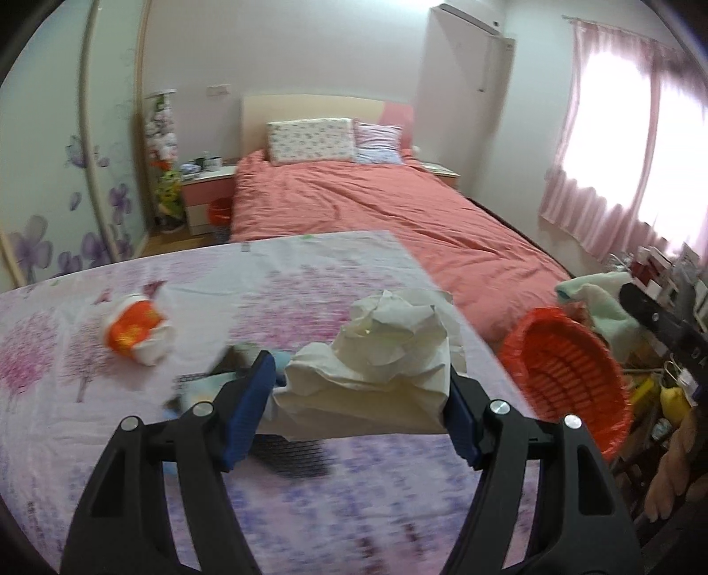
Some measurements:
| 3D dist the spot at column 282, row 205 to the spot at column 184, row 234 | 1176 millimetres. |
| distance from camera to the spot at column 232, row 140 | 1795 millimetres. |
| the spot at column 184, row 234 camera distance | 1822 millimetres. |
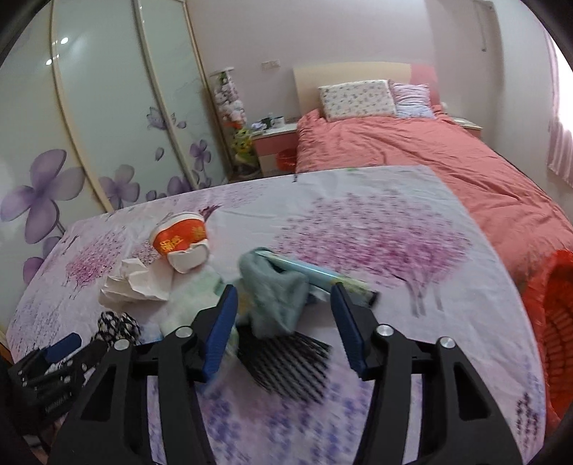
| 3D dist the spot at column 294, row 251 to the spot at column 176, row 343 | 209 millimetres. |
| distance from camera to the spot at column 127, row 305 | 241 millimetres. |
| the spot at column 294, row 251 camera distance | 268 millimetres. |
